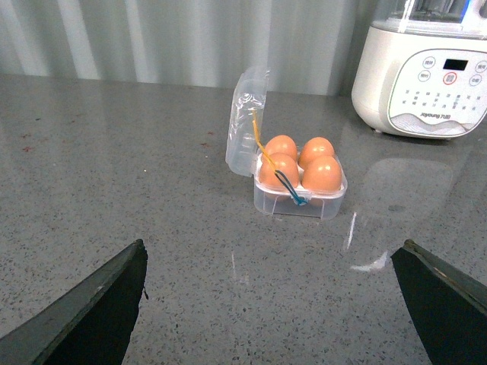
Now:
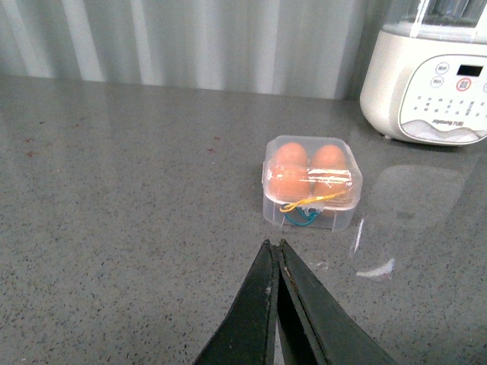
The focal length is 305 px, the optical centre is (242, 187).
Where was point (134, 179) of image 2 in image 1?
[129, 172]
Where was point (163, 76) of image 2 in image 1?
[158, 74]
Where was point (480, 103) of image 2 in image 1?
[466, 96]
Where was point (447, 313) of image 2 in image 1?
hidden
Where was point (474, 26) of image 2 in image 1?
[460, 21]
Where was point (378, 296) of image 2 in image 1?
[363, 278]
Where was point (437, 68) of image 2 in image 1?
[424, 63]
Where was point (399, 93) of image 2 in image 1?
[388, 88]
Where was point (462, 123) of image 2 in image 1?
[449, 116]
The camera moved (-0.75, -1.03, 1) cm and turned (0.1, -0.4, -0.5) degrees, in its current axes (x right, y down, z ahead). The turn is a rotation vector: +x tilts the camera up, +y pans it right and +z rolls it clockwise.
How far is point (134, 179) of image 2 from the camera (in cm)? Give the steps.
In image 1: (129, 172)
Lens distortion: small
Corrected for the turn = (129, 172) rotated by (-0.1, 0.4, 0.5) degrees = (132, 172)
Disparity in y = 172 - 179 = -7 px, too small to triangulate
Estimated depth ≈ 39.0 cm
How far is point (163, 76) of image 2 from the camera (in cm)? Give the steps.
In image 1: (158, 74)
Lens distortion: small
Corrected for the turn = (158, 74) rotated by (-0.1, 0.4, 0.5) degrees = (161, 74)
Disparity in x = 161 - 163 = -2 px, too small to triangulate
Estimated depth ≈ 75.6 cm
